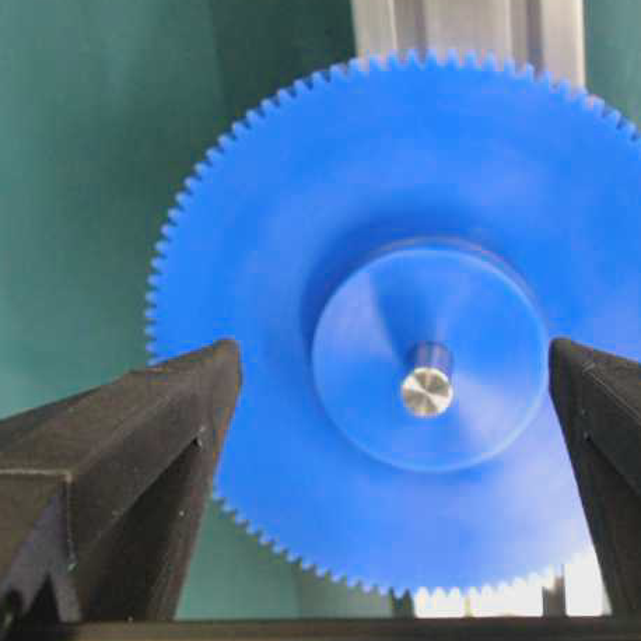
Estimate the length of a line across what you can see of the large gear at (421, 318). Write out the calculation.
Actual size ≈ 14.8 cm
Endpoints: (251, 526), (600, 101)
Size in pixels = √((600 - 251)² + (526 - 101)²) = 550 px
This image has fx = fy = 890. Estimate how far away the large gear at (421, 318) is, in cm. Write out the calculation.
Distance = focal length · actual size / size in pixels = 890 · 14.8 / 550 = 23.9 cm
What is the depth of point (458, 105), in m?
0.215
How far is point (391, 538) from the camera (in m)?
0.250
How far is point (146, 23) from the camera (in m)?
0.263
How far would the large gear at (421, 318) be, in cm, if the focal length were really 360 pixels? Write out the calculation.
Distance = focal length · actual size / size in pixels = 360 · 14.8 / 550 = 9.7 cm
